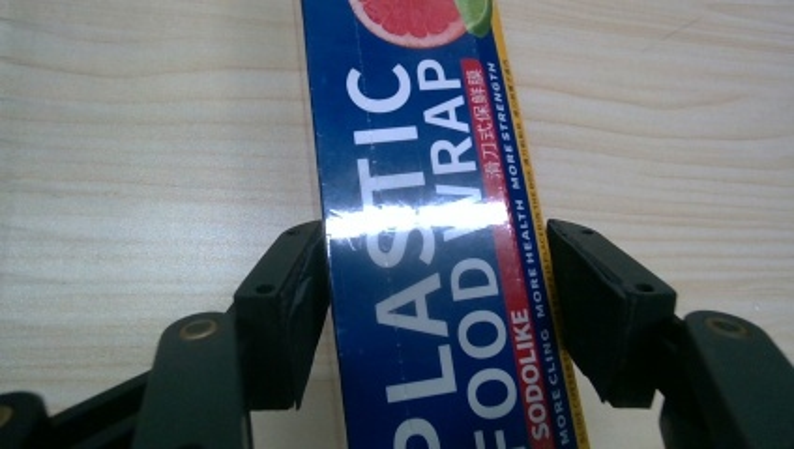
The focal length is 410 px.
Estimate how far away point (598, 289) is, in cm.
7.5
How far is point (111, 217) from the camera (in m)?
0.122
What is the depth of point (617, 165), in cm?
16.6
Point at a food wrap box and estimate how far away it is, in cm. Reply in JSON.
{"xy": [455, 369], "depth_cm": 7.9}
